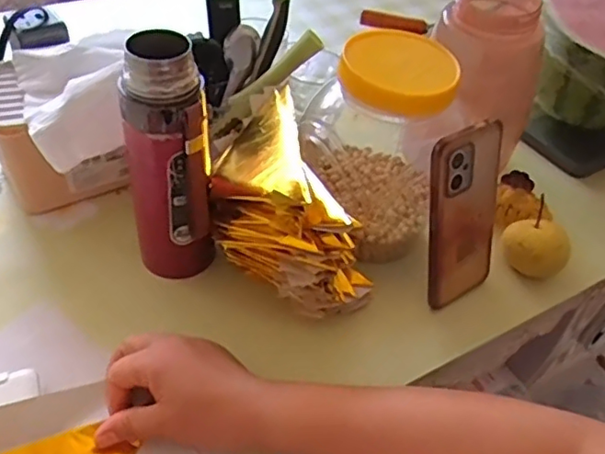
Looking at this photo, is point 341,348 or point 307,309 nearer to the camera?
point 307,309

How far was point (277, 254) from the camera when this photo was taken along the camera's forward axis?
47.6cm

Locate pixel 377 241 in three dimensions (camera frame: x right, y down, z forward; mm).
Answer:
(68, 13, 544)

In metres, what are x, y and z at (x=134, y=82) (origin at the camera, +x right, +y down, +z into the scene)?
(-0.118, -0.102, 0.419)

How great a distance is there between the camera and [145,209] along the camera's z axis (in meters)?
0.502

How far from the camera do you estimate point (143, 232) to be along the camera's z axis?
0.528 m

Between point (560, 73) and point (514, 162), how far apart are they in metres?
0.130

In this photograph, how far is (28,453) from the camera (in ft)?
1.364

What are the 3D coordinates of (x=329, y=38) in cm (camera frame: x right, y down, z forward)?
(4.1, -28.6, 90.1)

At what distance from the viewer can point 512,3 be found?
588 mm

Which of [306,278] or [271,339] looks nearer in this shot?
[306,278]

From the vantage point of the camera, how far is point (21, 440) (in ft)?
1.380

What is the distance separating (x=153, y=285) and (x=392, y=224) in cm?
22.9

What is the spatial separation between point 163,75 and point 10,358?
249mm

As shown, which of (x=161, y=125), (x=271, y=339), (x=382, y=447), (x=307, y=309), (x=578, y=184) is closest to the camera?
(x=382, y=447)

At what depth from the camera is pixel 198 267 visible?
54.7cm

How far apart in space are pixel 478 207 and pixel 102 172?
361 mm

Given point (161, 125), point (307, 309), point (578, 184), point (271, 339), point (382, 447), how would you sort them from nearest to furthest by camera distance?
1. point (382, 447)
2. point (161, 125)
3. point (307, 309)
4. point (271, 339)
5. point (578, 184)

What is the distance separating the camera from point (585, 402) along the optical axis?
0.840 metres

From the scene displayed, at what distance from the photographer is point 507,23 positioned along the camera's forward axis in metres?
0.527

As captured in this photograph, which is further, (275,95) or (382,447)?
(275,95)

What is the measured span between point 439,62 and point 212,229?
23.2 cm

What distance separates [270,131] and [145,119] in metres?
0.112
